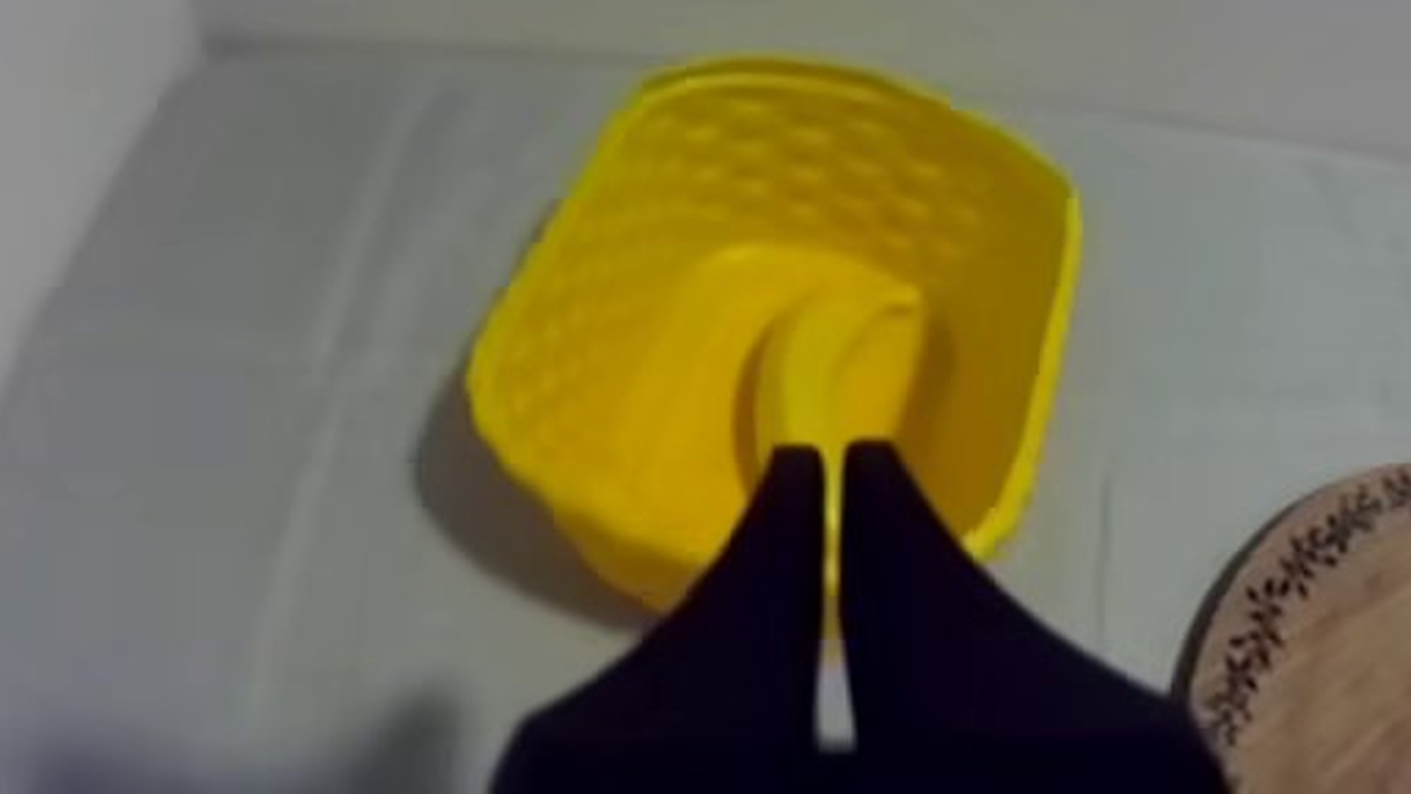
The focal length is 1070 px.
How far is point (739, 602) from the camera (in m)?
0.088
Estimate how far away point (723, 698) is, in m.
0.073
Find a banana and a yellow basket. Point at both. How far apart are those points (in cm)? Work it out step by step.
Banana: at (844, 351), depth ≈ 48.6 cm
Yellow basket: at (613, 282), depth ≈ 44.6 cm
Gap in the image plane ≈ 10.3 cm
Depth gap = 48.6 - 44.6 = 4.0 cm
Distance = sqrt(gap in the image plane^2 + depth gap^2) = sqrt(10.3^2 + 4.0^2) = 11.0 cm
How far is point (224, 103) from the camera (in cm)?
58.1
